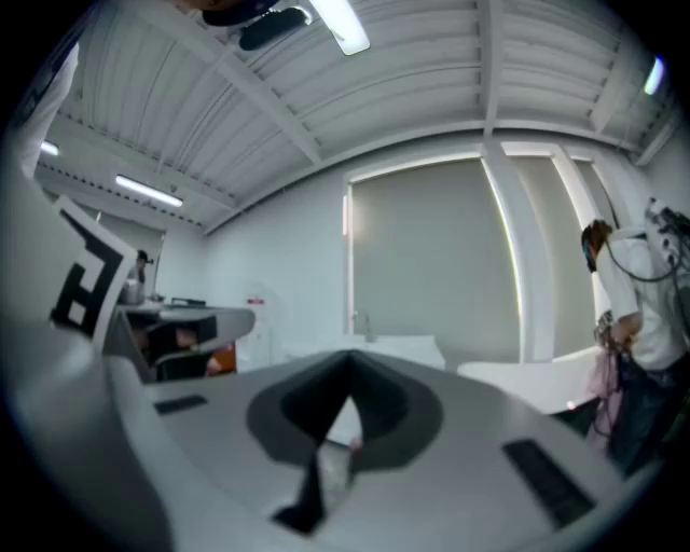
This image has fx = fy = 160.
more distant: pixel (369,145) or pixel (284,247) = Pixel (284,247).
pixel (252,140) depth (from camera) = 1.48 m.
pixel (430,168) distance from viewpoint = 1.44 m.
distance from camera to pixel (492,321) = 1.03 m.
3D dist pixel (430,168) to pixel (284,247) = 1.93 m.
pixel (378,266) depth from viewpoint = 1.54 m.
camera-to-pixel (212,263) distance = 3.09 m.
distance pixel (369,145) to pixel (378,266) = 1.30 m.
